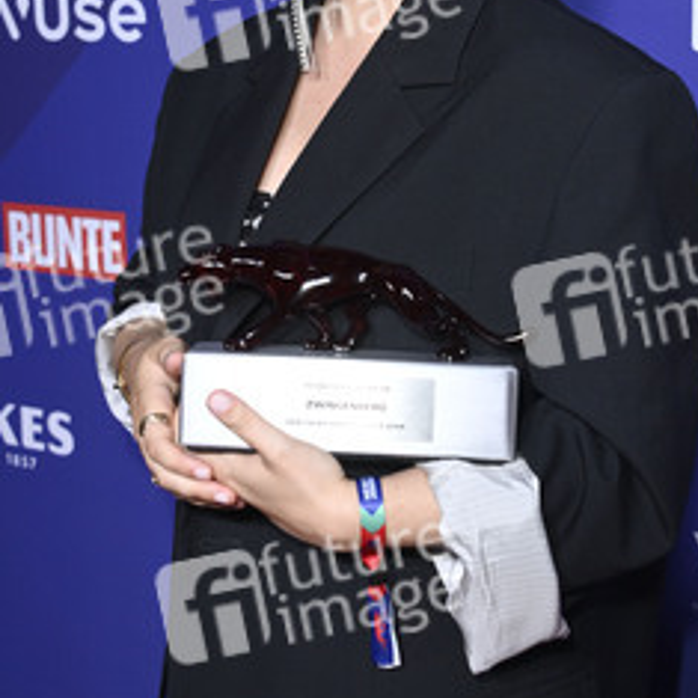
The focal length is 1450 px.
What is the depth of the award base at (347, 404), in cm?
90.7
